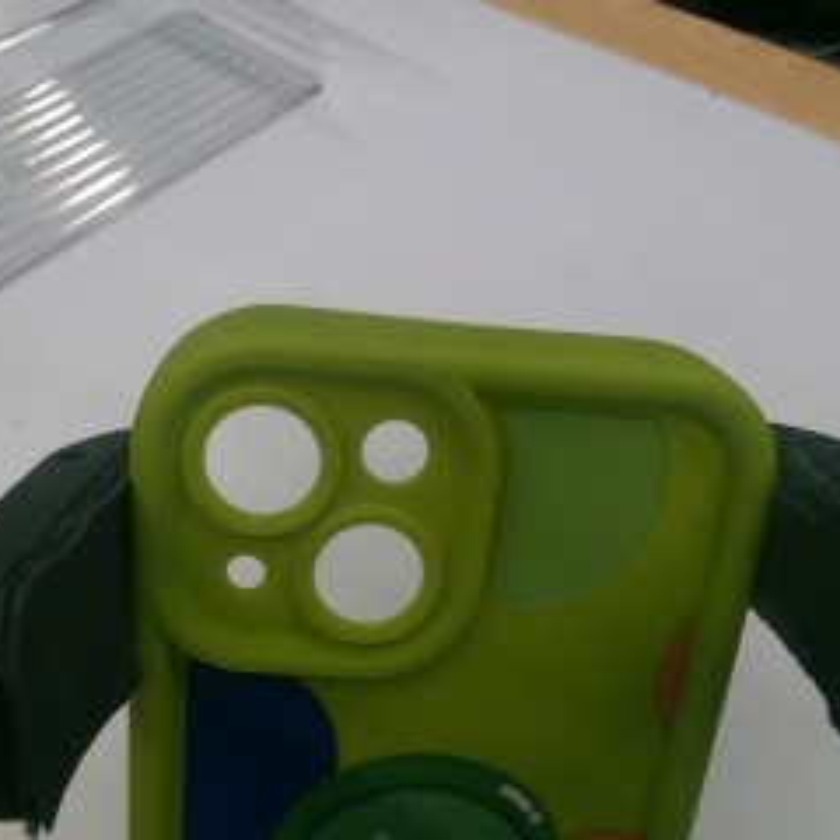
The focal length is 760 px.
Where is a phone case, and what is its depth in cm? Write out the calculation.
Position in the image: (449, 502)
Edge pixels: (134, 574), (750, 574)
Span in the image = 750 - 134 = 616 px
True span ≈ 6.7 cm
Depth = focal length * true span / span in the image = 760 * 6.7 / 616 = 8.3 cm
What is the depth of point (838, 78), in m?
0.379
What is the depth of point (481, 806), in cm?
9.2
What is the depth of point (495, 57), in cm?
34.6
